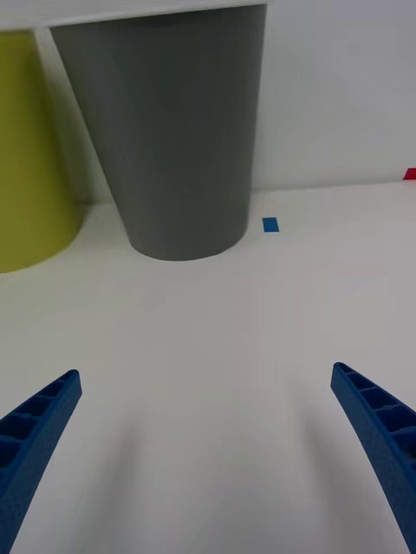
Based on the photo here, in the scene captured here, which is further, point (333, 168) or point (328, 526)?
point (333, 168)

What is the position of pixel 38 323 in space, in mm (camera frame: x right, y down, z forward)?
(-163, 44, 327)

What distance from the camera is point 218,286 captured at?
35.0 centimetres

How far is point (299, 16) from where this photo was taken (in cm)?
38.3

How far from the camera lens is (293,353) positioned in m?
0.28

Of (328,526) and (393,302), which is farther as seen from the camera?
(393,302)

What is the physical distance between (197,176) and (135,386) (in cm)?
19.7

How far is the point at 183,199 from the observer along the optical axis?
338 mm

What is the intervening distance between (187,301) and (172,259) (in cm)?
7.3

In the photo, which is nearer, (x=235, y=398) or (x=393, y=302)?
(x=235, y=398)

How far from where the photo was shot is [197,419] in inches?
9.34

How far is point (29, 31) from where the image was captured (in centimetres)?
32.6

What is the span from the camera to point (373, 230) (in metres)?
0.41

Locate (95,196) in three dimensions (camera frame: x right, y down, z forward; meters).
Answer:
(-0.173, -0.126, 0.529)

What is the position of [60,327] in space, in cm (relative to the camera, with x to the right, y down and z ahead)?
(-13.8, 4.7, 31.9)

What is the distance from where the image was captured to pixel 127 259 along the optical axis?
1.318ft

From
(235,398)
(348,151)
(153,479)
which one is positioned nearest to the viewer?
(153,479)

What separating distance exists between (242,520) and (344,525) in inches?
2.17

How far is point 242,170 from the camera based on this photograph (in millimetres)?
353

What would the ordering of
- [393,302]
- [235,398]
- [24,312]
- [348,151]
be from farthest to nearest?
1. [348,151]
2. [24,312]
3. [393,302]
4. [235,398]

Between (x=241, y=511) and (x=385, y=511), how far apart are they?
3.11 inches

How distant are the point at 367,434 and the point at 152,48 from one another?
0.28 metres

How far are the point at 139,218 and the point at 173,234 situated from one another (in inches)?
1.58
